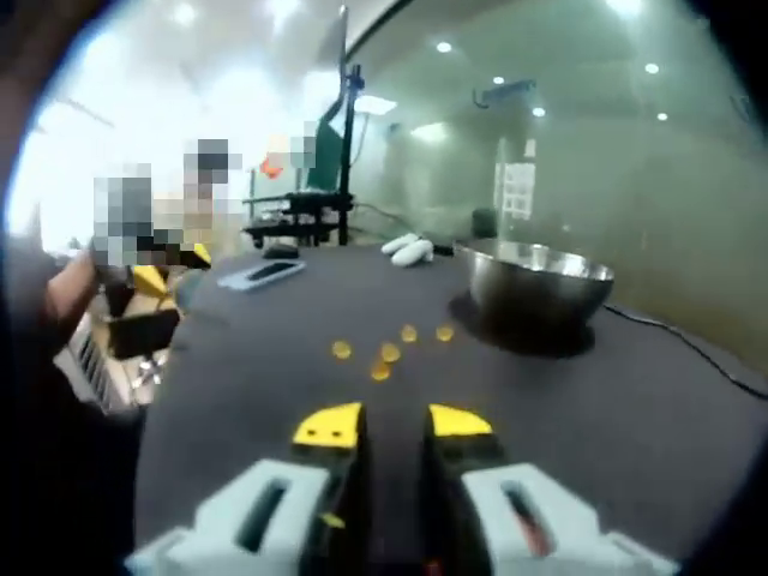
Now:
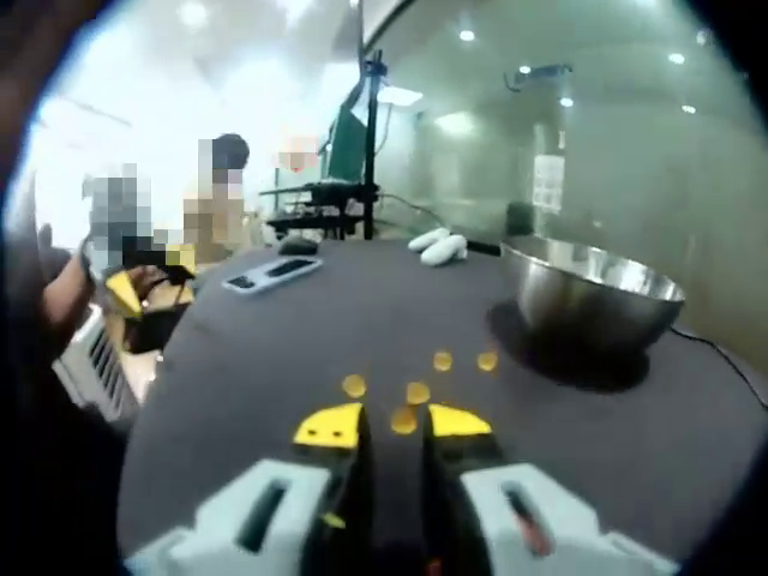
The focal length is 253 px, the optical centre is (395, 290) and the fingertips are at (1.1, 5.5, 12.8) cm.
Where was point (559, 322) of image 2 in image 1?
[508, 304]
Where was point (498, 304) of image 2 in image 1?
[457, 296]
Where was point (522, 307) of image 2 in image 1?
[473, 294]
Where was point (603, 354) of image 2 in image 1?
[551, 331]
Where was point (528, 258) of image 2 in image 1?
[475, 253]
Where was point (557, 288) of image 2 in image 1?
[502, 276]
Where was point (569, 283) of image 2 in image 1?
[513, 272]
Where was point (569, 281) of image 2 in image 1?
[513, 270]
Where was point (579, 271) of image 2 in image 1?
[522, 263]
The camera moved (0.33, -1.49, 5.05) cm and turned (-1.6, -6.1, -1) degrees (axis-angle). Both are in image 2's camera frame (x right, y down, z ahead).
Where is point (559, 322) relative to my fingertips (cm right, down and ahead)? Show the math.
Match in image 1: (508, 304)
Lens distortion: too large to triangulate
Estimated depth: about 15.8 cm
Right of the camera: about 12.2 cm
Down from the camera: about 2.4 cm
From the fingertips = (right, down, depth) - fingertips = (12.2, 2.4, 15.8) - (1.1, 5.5, 12.8) = (11.1, -3.1, 3.0) cm
Would closing now pinch that exact spot? no
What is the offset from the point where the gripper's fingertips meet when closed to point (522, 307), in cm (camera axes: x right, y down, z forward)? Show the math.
Match in image 1: (473, 294)
Lens distortion: too large to triangulate
Estimated depth: about 19.8 cm
Right of the camera: about 10.9 cm
Down from the camera: about 1.5 cm
From the fingertips = (right, down, depth) - fingertips = (10.9, 1.5, 19.8) - (1.1, 5.5, 12.8) = (9.8, -4.0, 7.0) cm
Would closing now pinch that exact spot? no
